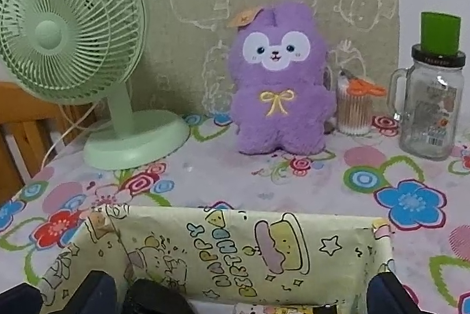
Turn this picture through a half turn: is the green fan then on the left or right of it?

Right.

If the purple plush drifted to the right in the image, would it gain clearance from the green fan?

Yes.

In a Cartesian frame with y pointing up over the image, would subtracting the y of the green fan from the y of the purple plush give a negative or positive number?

Negative.

